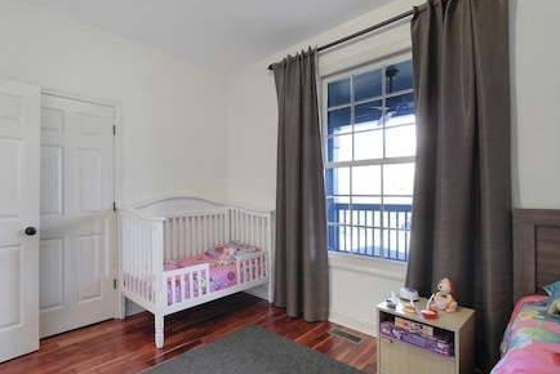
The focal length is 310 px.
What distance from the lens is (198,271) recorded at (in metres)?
2.37

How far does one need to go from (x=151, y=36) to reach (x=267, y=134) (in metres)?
1.40

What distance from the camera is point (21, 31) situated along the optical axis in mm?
2054

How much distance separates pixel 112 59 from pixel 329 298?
280 centimetres

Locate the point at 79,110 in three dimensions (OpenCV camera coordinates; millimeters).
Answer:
(-1660, -628, 2354)

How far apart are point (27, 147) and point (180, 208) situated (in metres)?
1.41

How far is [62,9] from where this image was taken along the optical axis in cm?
220

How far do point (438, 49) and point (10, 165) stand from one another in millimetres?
2889

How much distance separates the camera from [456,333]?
1.69 metres

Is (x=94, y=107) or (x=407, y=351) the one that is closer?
(x=407, y=351)

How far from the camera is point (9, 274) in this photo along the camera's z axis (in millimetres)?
1815

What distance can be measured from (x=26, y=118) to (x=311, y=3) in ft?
7.19

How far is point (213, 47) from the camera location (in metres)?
2.95

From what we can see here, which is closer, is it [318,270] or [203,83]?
[318,270]

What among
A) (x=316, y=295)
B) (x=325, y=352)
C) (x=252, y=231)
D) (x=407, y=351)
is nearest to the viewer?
(x=407, y=351)

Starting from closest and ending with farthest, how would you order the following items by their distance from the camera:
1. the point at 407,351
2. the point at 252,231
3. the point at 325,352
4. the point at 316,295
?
the point at 407,351 < the point at 325,352 < the point at 316,295 < the point at 252,231

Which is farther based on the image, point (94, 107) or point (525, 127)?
point (94, 107)

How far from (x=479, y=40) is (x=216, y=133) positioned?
2404 mm

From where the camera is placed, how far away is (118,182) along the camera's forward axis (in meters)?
2.58

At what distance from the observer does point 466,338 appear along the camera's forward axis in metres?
1.78

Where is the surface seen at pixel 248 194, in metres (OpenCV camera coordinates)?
(-0.38, 0.08, 3.40)

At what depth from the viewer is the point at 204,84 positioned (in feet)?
11.1

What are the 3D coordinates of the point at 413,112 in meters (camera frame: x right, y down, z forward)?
(0.94, -0.54, 2.50)
